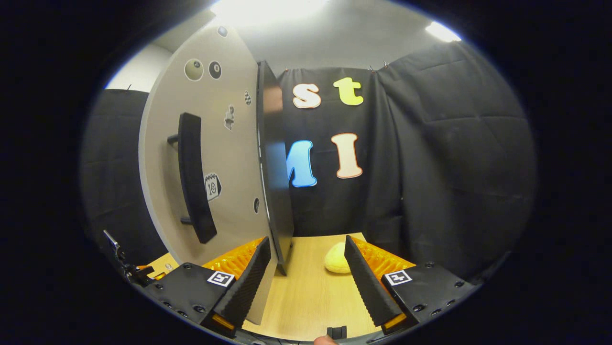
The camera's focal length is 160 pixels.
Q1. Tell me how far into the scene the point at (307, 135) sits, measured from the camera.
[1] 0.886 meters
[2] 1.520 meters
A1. [1] 0.886 meters

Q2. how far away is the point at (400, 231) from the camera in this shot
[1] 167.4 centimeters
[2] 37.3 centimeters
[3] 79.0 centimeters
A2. [3] 79.0 centimeters

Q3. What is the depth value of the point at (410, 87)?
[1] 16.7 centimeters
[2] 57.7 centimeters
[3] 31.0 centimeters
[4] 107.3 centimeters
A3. [2] 57.7 centimeters

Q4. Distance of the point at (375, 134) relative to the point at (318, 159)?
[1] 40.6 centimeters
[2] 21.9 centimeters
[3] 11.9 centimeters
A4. [1] 40.6 centimeters

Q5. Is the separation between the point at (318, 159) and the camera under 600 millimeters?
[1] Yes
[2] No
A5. [2] No

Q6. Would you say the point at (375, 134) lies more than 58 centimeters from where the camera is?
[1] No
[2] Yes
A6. [2] Yes

